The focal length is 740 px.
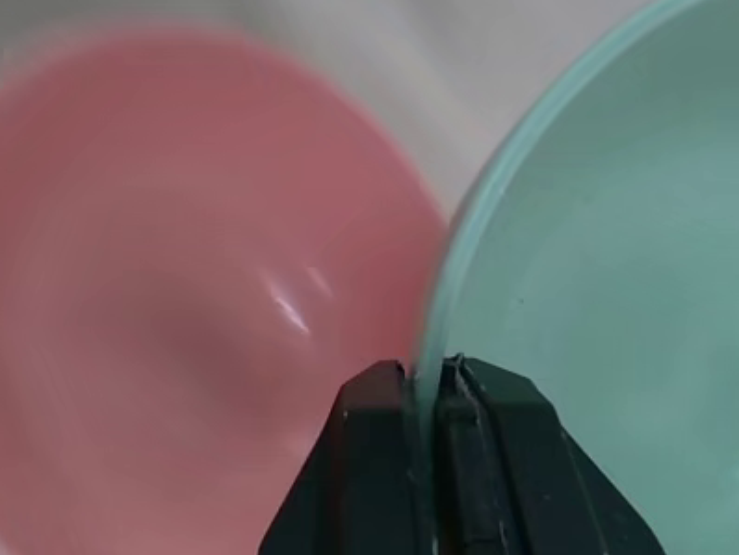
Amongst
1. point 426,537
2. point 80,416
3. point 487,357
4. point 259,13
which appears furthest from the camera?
point 259,13

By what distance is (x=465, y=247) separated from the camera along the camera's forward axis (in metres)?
0.086

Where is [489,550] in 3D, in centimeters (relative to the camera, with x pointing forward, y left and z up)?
(6.4, -1.0, -2.4)

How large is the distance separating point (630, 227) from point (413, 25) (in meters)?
0.228

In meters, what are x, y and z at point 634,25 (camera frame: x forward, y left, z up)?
(0.085, -0.030, 0.029)

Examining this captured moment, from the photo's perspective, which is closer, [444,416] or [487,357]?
[444,416]

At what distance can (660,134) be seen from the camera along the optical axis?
11.3 cm

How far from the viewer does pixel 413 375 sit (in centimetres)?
9.0

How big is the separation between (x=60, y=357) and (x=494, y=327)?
0.390 ft

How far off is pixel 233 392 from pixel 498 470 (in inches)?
5.93

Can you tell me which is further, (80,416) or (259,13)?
(259,13)

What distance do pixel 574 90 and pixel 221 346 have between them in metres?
0.151

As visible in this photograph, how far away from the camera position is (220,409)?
208mm

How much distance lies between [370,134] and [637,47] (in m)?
0.174

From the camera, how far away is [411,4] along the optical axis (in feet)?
1.065

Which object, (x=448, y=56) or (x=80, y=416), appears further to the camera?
(x=448, y=56)

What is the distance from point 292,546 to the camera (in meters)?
0.065

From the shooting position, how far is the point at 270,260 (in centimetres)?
22.9

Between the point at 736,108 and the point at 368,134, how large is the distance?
15.6cm

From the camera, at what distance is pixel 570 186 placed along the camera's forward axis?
112 mm

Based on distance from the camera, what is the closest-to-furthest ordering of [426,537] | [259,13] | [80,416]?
[426,537] → [80,416] → [259,13]

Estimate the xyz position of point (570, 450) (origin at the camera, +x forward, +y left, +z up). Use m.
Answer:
(0.072, -0.020, -0.017)

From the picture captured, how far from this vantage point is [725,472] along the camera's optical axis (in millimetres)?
132
